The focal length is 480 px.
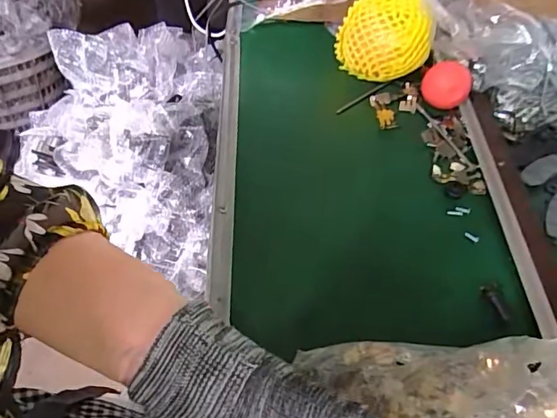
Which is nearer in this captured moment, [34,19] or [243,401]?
[243,401]

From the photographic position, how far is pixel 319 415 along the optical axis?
19.5cm

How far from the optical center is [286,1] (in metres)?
0.599

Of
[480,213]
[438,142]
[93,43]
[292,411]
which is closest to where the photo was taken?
[292,411]

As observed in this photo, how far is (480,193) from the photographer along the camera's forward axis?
50.3cm

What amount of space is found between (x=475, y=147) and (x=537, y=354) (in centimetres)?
30.7

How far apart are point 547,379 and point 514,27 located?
15.75 inches

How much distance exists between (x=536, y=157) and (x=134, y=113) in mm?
538

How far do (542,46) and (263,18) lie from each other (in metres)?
0.315

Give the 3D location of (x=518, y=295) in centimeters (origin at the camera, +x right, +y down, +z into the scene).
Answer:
(20.4, 7.5, 43.0)

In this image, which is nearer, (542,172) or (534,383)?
(534,383)

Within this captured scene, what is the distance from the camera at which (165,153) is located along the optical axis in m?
0.729

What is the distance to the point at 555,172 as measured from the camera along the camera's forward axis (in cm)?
54.5

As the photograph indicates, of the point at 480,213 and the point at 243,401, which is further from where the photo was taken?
the point at 480,213

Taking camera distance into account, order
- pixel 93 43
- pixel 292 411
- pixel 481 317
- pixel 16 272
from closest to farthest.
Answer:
pixel 292 411, pixel 16 272, pixel 481 317, pixel 93 43

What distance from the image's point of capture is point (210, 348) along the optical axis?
0.211 meters

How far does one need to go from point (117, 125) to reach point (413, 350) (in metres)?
0.547

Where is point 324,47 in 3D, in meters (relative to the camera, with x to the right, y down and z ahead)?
(0.054, -0.195, 0.604)

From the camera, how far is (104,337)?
9.10 inches

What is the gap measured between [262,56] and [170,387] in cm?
50.3

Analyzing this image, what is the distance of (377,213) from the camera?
1.696 ft

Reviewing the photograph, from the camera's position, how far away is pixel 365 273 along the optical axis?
1.603 feet

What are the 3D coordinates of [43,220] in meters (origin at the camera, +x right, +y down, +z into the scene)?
(-0.129, 0.006, 0.256)
